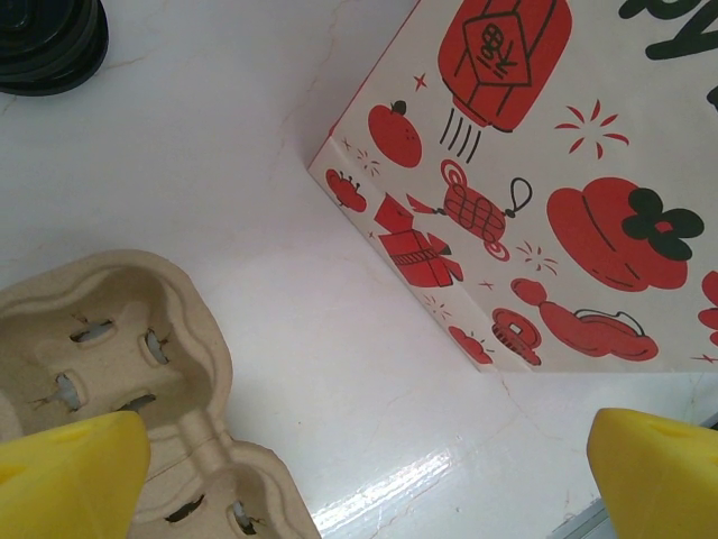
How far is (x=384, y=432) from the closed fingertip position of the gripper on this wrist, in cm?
22.9

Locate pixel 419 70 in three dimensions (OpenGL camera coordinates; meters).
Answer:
(0.026, 0.087, -0.192)

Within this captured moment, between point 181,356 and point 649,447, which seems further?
point 181,356

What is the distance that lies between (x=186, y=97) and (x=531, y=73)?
0.785 feet

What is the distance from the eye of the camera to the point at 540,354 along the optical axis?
0.861 feet

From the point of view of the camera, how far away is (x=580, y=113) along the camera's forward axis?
0.149m

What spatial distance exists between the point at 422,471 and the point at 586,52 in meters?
0.276

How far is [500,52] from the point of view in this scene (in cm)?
15.7

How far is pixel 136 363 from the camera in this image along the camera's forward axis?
0.243m

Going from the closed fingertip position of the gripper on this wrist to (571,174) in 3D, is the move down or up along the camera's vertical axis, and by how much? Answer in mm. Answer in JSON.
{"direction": "up", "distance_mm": 70}

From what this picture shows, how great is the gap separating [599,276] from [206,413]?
0.630 feet

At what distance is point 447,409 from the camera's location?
0.331 m

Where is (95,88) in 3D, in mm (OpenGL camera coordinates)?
(-170, 116, -281)

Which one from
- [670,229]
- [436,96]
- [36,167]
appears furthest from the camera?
[36,167]

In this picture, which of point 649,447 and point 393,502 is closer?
point 649,447

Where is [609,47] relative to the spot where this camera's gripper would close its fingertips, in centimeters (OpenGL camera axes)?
(7.3, 10.1, -3.7)

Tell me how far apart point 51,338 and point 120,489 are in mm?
180

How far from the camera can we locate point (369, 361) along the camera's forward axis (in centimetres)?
31.5

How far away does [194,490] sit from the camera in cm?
20.8

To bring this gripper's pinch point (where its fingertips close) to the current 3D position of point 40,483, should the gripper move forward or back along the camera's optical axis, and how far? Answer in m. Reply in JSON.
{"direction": "back", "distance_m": 0.028}

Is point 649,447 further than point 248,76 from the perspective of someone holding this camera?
No

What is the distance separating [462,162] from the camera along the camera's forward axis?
0.206 m

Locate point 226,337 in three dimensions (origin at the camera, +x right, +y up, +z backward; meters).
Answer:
(-0.085, -0.044, -0.280)

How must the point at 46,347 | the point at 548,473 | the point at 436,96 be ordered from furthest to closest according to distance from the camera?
the point at 548,473, the point at 46,347, the point at 436,96

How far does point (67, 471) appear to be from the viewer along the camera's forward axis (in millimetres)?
71

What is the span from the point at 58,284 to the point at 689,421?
540 mm

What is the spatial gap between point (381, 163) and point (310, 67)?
0.475 feet
